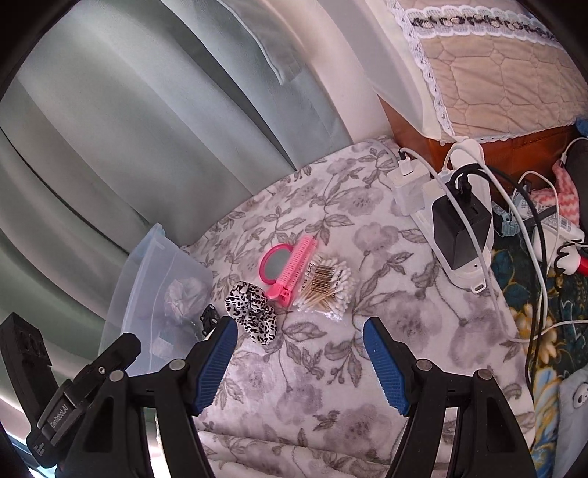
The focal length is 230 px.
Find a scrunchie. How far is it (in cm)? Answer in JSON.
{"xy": [246, 302], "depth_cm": 29.0}
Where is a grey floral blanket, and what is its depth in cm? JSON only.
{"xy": [301, 405], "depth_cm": 22.0}
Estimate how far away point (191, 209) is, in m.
0.493
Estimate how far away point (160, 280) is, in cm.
32.8
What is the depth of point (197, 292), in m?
0.406
